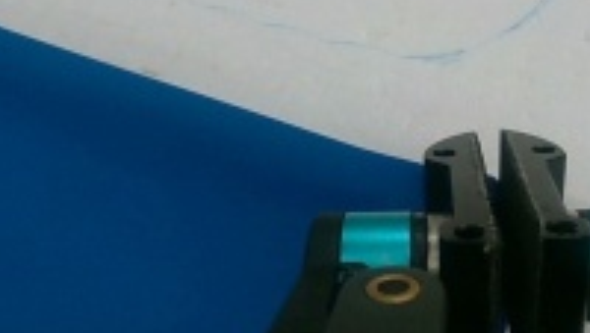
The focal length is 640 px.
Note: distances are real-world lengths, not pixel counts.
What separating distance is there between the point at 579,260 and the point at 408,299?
0.079 feet

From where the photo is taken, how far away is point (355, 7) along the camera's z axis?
16.9 cm

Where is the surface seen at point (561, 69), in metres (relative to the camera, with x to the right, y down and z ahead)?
(0.061, -0.023, 0.140)

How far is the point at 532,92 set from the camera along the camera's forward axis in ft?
0.453

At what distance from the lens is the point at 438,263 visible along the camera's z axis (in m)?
0.083

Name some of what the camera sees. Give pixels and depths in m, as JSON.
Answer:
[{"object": "cloth", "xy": [22, 284], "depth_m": 0.143}]

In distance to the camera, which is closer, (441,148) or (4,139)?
(441,148)

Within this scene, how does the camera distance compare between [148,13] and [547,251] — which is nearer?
[547,251]

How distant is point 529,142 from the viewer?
101 mm

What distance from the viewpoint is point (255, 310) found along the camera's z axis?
12.2cm

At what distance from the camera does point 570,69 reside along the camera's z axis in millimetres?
139

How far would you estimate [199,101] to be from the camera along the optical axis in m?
0.161

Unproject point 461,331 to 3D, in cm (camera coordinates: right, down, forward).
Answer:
(2.2, 2.2, 8.2)

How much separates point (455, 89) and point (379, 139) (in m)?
0.022

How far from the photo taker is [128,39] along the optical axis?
0.605ft

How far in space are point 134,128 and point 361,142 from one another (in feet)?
0.177

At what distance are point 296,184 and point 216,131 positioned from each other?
0.025 m

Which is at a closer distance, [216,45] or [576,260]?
[576,260]
